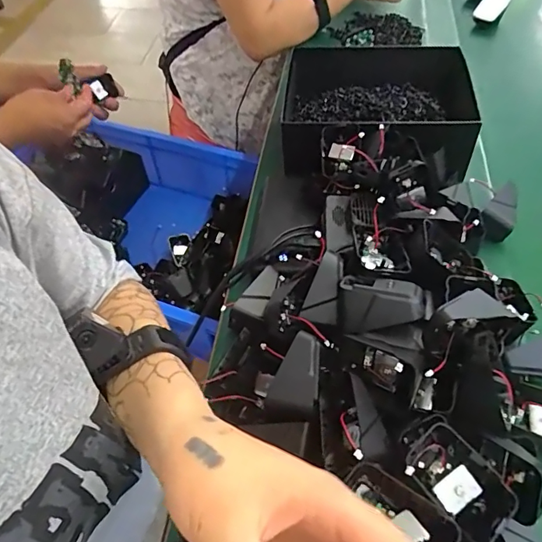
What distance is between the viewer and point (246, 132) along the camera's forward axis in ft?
3.435

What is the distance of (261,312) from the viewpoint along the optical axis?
1.424 feet

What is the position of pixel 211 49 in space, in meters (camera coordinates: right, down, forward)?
(-0.121, -0.453, 0.942)

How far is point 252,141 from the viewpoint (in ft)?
3.464

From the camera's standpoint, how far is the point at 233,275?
50.0 cm

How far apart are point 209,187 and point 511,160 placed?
0.732 metres

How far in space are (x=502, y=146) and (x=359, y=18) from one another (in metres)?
0.476

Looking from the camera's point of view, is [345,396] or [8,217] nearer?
[8,217]

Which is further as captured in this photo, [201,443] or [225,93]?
[225,93]

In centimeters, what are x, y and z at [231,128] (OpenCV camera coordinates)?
(-8.9, -32.1, 103.6)

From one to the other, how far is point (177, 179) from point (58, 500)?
0.876 m

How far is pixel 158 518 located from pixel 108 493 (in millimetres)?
115

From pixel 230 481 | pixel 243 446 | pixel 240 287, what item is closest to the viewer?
pixel 230 481

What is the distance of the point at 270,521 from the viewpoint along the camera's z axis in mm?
187

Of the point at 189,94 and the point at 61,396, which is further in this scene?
the point at 189,94

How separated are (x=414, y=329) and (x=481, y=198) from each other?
0.236 meters

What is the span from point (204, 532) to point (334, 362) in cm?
20.6

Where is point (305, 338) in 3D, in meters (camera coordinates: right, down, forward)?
(0.028, 0.054, 0.364)

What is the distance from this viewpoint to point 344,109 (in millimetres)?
614

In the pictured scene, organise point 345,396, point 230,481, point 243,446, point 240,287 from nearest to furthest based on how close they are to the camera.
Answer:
point 230,481, point 243,446, point 345,396, point 240,287

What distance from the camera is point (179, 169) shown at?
100.9 centimetres

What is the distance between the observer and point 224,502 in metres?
0.181

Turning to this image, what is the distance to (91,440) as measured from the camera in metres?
0.240
